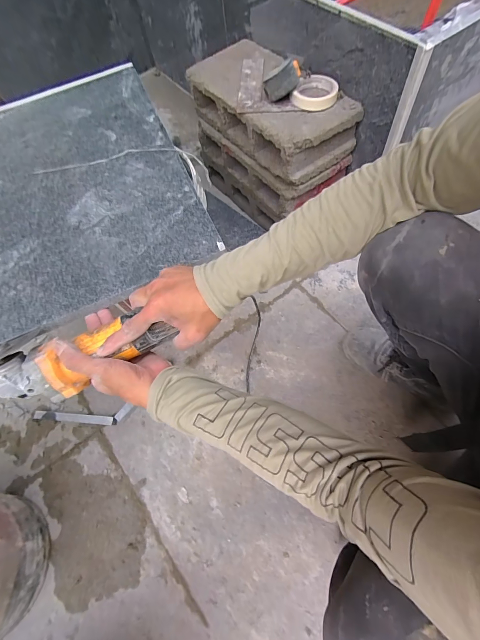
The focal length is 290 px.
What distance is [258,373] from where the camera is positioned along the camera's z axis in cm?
69.5

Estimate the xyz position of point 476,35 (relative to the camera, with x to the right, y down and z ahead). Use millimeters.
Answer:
(426, -504, 539)

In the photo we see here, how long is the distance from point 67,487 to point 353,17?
108.4 centimetres

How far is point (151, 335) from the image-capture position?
1.277ft

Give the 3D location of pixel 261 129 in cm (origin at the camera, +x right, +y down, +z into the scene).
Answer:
(5.0, -39.0, 64.3)

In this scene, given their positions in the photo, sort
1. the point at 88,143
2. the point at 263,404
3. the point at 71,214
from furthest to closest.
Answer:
the point at 88,143
the point at 71,214
the point at 263,404

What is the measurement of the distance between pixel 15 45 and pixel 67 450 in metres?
1.358

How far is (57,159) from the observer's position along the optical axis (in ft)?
1.916

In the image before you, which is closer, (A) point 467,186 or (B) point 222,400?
(A) point 467,186

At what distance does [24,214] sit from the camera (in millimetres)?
521

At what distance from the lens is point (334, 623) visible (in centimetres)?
20.3

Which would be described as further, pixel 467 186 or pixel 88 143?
pixel 88 143

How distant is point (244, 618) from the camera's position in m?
0.495

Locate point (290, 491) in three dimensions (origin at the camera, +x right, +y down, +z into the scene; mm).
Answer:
(54, 181, 291)

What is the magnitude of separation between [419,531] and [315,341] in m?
0.550

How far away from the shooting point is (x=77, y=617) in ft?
1.752

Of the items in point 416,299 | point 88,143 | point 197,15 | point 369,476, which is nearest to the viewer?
point 369,476

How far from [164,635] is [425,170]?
816 millimetres

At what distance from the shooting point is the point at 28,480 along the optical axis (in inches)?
26.05

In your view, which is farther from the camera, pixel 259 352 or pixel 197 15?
pixel 197 15

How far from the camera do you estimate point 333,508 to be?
10.48 inches

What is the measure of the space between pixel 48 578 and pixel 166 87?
166.4 centimetres

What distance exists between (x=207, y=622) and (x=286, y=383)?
0.469 m
